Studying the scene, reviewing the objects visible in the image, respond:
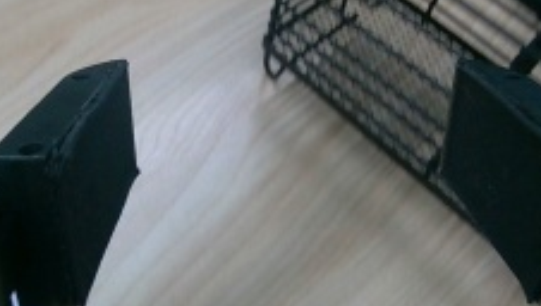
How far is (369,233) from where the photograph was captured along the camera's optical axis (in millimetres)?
238

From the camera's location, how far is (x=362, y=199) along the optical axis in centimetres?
24.6

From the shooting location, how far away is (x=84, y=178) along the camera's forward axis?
83 mm

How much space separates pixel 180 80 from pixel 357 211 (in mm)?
111

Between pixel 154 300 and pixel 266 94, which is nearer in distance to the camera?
pixel 154 300

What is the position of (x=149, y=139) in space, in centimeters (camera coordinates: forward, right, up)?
(24.7, -5.8, 0.7)

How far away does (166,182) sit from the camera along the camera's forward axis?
0.237 meters

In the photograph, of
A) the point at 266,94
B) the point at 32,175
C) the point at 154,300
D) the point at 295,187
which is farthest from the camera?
the point at 266,94

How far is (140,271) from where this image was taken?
8.51 inches

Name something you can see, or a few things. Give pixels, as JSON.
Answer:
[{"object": "basket", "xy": [422, 53]}]

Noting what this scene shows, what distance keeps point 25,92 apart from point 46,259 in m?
0.199

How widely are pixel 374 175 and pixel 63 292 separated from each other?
0.626ft

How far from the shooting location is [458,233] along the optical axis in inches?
9.59

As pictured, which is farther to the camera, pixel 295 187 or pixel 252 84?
pixel 252 84

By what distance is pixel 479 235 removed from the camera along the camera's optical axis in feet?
0.801

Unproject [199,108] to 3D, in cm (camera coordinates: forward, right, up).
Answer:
(26.0, -3.6, 2.2)

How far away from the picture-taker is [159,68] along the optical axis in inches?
10.58

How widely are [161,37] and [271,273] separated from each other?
141 mm
